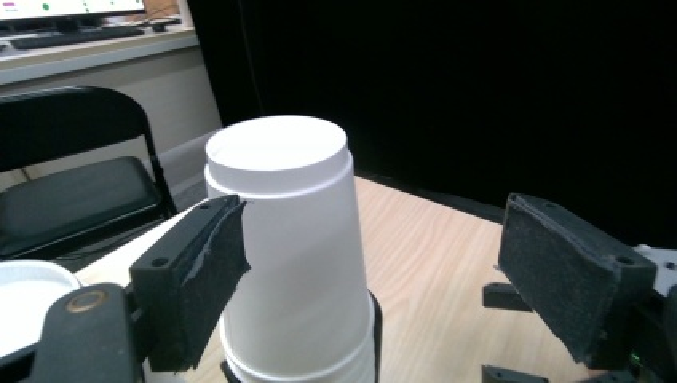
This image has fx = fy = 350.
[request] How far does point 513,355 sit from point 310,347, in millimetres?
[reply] 256 mm
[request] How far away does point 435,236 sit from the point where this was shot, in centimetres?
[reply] 47.3 cm
